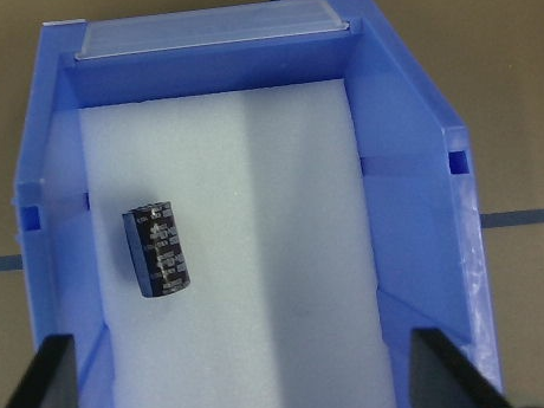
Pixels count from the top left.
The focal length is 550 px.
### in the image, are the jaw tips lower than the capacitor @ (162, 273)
Yes.

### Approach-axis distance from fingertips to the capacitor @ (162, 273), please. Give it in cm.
17.5 centimetres from the fingertips.

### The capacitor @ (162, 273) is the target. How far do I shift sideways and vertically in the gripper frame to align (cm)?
Shift 3.4 centimetres left and 4.0 centimetres down.

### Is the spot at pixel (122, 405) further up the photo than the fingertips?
No.

